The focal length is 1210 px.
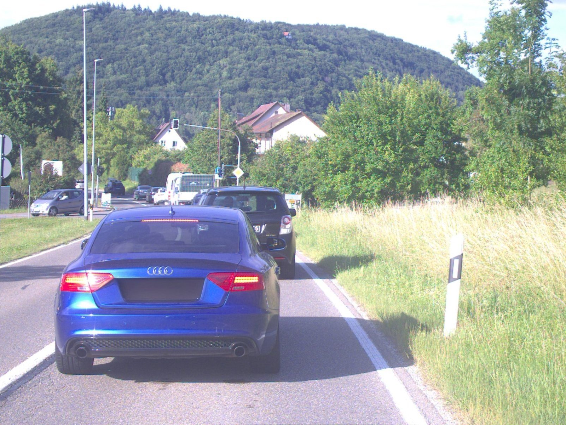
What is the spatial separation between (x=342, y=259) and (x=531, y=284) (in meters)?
10.6

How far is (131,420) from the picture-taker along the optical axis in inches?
320

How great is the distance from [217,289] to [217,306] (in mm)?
123

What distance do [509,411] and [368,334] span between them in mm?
5234

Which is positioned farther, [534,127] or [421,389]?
[534,127]

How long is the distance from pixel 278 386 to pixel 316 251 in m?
19.4

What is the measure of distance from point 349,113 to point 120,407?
151 feet

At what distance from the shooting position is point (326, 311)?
1534 centimetres

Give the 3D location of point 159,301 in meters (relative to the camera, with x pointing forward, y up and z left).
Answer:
(9.12, -0.67, 0.93)

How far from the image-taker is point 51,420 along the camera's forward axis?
319 inches

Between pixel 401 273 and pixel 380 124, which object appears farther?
pixel 380 124

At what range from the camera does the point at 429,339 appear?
11.1 m

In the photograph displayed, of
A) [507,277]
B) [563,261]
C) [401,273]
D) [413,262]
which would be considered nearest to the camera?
[563,261]

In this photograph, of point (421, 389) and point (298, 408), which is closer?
point (298, 408)

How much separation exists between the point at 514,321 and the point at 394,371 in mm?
1885

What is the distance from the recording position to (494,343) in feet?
33.8

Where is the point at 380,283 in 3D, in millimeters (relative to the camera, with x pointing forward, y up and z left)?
(18156, -1063, -1461)

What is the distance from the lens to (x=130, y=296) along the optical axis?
8793 millimetres

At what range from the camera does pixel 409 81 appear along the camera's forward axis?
178 ft

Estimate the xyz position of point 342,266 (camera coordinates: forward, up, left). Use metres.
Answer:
(23.26, -1.04, -1.15)

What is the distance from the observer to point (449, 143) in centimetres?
6474

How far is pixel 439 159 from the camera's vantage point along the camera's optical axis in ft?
213

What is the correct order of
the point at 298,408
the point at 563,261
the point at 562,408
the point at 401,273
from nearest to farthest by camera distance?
the point at 562,408 → the point at 298,408 → the point at 563,261 → the point at 401,273
